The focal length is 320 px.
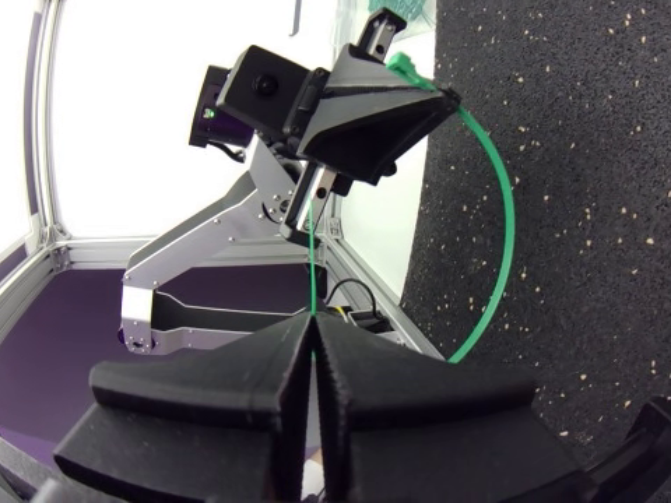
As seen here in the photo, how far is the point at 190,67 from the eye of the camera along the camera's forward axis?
574mm

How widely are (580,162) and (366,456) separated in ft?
0.888

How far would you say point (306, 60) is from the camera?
0.650 meters

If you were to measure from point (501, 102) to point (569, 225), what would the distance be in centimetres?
14.4

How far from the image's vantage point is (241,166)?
2.318 ft

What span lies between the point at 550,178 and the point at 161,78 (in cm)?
74.3

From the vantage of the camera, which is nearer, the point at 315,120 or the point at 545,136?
the point at 315,120

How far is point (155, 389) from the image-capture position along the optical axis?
0.117ft

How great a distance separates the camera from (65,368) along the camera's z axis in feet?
1.394

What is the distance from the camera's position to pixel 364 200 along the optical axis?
64.5 cm

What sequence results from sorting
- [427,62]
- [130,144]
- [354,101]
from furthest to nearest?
1. [130,144]
2. [427,62]
3. [354,101]

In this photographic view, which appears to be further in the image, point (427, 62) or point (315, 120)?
point (427, 62)

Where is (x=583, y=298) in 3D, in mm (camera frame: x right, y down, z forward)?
(205, 41, 201)

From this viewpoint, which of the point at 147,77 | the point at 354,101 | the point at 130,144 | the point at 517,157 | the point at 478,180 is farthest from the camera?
the point at 130,144

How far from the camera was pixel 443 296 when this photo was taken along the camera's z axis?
1.291ft

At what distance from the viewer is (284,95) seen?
6.97 inches

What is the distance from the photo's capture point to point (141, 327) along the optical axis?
0.314 meters

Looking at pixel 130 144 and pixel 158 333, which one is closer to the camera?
pixel 158 333

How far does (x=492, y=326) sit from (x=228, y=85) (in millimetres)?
328

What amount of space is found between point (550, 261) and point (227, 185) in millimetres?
676

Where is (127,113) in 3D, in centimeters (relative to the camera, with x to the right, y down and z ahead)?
(-47.3, -31.3, 56.5)

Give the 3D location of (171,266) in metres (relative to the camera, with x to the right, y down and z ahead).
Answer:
(-0.178, 0.018, 0.313)

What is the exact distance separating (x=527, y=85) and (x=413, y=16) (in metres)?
0.225
